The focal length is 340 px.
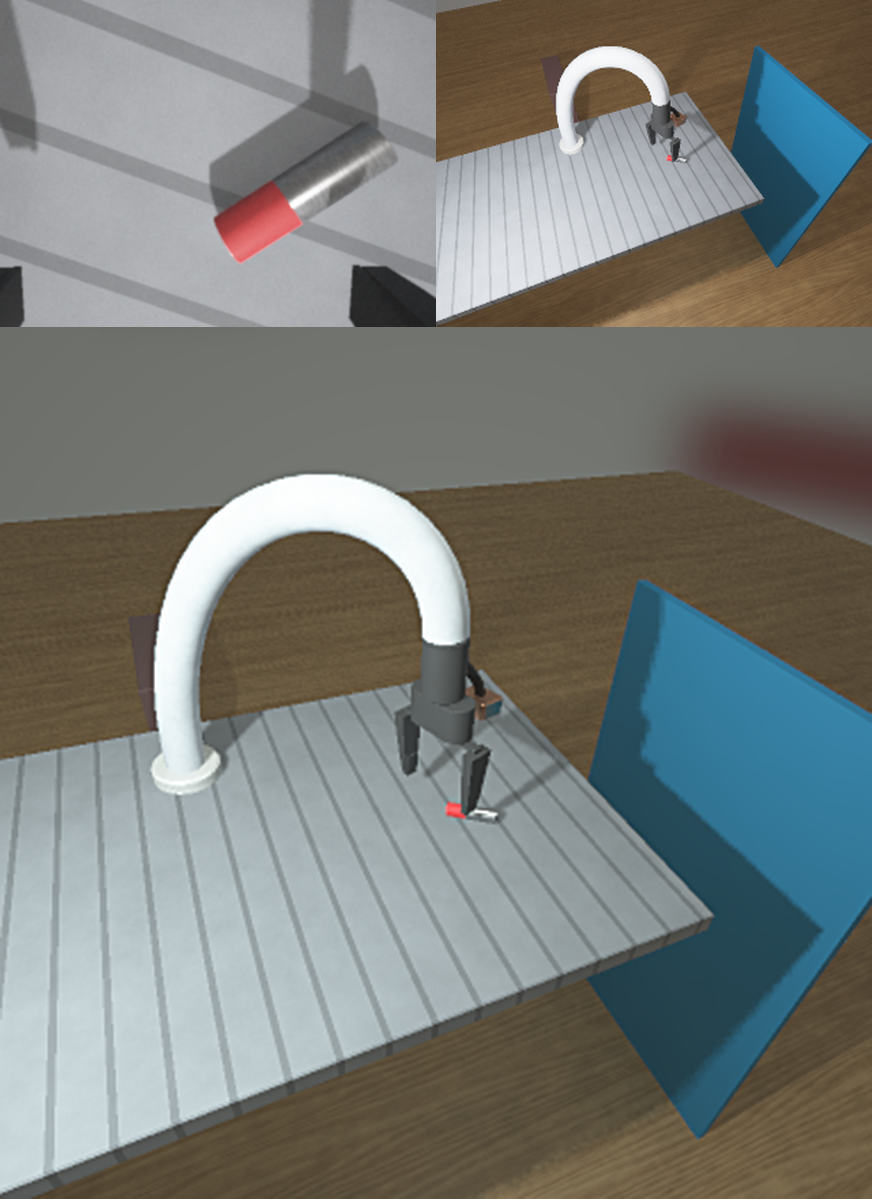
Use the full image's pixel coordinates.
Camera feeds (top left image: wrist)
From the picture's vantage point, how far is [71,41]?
116 millimetres

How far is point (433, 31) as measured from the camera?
127mm

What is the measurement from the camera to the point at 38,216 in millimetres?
132

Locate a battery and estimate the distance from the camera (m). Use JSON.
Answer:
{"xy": [304, 191], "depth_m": 0.120}

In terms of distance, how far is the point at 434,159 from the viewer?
140 mm

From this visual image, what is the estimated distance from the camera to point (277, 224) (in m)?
0.12

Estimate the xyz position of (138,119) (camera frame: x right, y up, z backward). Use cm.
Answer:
(-3.0, 1.7, -12.5)

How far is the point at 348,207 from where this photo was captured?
14.2 centimetres

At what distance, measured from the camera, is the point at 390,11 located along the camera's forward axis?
12.4 centimetres

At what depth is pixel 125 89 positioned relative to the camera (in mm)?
122
